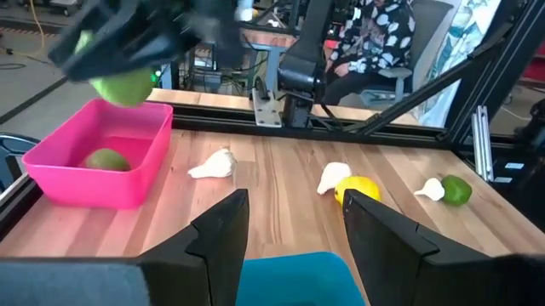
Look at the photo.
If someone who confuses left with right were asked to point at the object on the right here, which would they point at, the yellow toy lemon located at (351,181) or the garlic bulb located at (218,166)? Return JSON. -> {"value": "the garlic bulb"}
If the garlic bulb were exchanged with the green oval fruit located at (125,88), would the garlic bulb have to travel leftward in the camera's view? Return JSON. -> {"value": "yes"}
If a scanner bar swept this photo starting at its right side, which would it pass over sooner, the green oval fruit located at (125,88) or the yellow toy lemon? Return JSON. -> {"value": "the yellow toy lemon"}
